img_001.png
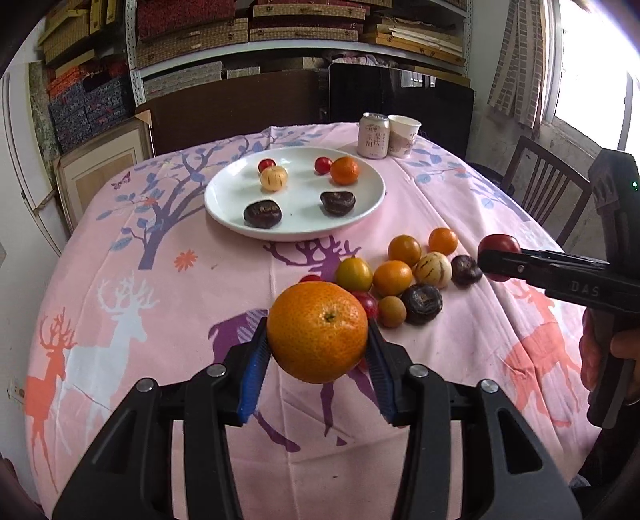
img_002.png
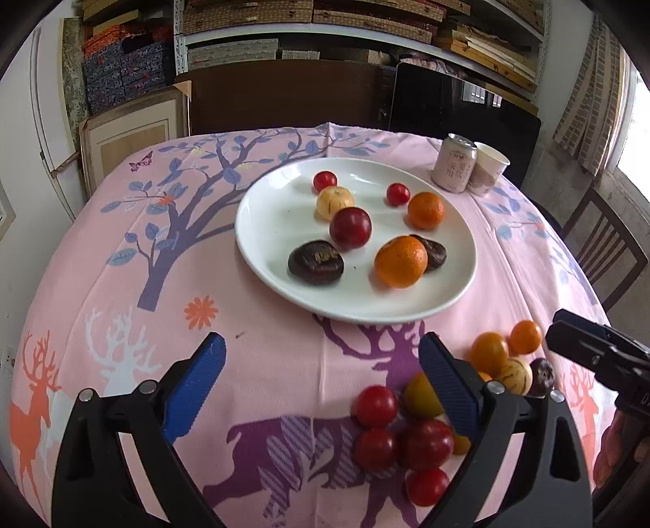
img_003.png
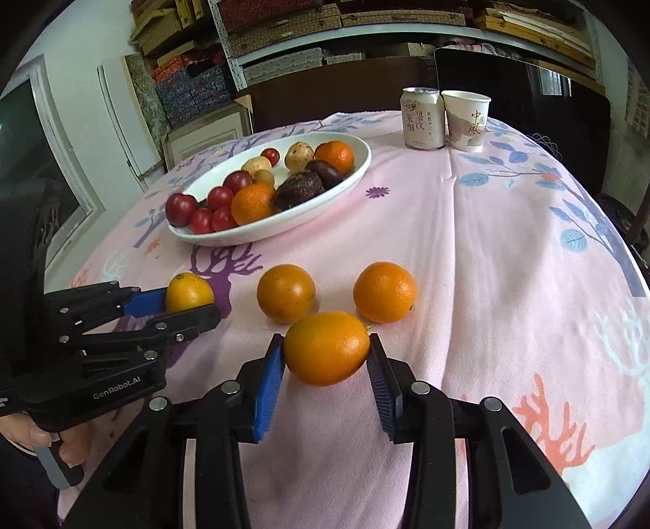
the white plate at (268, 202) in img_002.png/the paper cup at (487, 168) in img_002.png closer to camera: the white plate
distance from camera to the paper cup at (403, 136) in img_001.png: 44 centimetres
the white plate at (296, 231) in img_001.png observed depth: 25 centimetres
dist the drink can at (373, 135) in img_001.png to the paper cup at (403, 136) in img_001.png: 7 centimetres
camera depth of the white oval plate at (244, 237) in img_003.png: 20 centimetres
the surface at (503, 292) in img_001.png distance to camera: 24 centimetres
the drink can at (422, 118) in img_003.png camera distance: 27 centimetres
